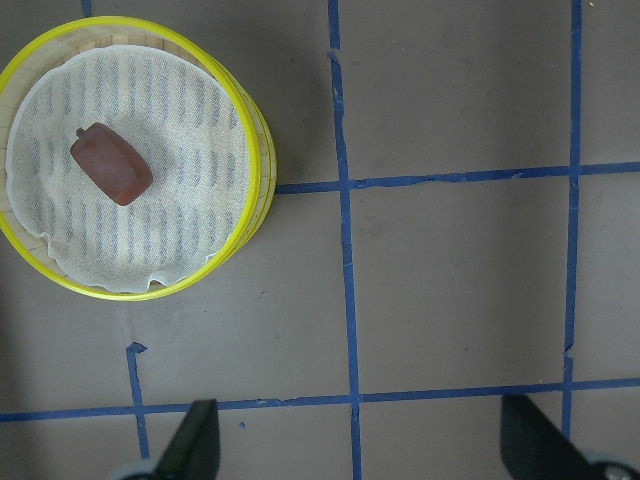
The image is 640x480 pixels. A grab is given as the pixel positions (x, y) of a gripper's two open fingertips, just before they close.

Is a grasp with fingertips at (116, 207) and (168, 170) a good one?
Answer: Yes

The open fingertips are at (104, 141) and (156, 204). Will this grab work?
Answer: No

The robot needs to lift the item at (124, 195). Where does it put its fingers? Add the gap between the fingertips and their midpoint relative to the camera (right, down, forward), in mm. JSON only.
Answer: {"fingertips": [[92, 194], [155, 135]], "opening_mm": 73, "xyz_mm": [-162, -61, 380]}

